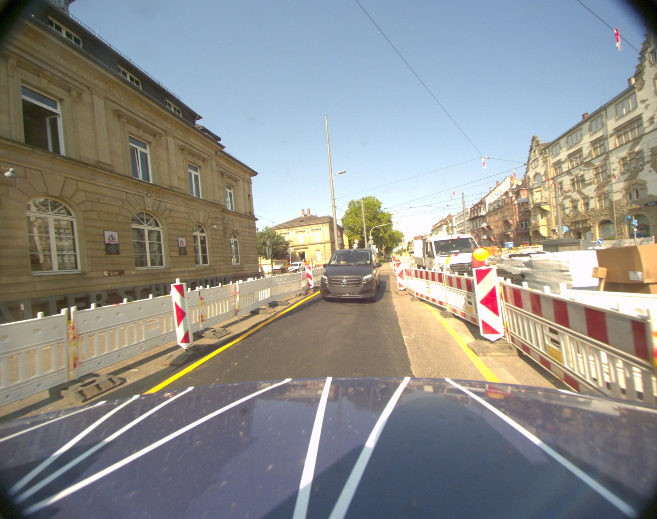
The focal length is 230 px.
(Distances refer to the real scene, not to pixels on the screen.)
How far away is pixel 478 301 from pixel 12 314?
12.5 metres

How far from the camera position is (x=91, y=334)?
11.0 feet

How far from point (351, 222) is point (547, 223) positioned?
37.5 m

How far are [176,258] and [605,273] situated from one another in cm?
1540

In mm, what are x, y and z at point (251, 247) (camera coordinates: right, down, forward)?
(-6997, -1270, 20627)

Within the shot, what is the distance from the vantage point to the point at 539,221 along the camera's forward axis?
4317cm

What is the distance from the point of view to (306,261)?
167 feet

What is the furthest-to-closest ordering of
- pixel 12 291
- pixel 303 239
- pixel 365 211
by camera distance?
pixel 365 211
pixel 303 239
pixel 12 291

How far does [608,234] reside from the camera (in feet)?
105

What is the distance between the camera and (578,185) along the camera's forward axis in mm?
35672

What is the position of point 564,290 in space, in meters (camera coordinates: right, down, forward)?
(3.99, 0.48, 3.92)

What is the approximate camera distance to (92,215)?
361 inches

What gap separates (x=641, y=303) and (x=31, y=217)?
14.7 m

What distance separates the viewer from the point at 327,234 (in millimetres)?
47305

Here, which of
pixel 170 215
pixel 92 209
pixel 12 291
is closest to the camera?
pixel 12 291

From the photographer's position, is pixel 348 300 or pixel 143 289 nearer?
pixel 348 300

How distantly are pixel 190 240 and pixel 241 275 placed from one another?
5739mm

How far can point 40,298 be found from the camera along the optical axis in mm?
7648

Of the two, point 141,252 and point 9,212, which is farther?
point 141,252

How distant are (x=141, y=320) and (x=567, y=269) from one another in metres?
7.30

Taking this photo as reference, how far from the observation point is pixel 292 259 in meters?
50.0

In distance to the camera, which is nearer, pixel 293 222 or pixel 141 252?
pixel 141 252

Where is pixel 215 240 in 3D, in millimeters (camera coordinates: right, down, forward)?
(-7761, -1485, 15631)
